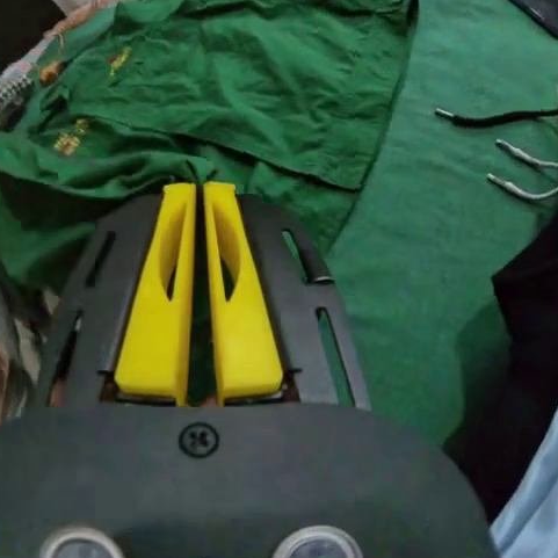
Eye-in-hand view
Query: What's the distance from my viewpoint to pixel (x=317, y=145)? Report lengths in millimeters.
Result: 349 millimeters
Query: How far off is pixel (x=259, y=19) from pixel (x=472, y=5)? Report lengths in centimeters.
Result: 36.1 centimeters
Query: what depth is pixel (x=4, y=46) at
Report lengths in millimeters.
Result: 781 millimeters
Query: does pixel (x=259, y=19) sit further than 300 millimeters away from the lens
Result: yes
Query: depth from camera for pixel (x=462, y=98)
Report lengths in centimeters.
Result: 31.6 centimeters
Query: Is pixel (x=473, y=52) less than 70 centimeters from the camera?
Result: yes
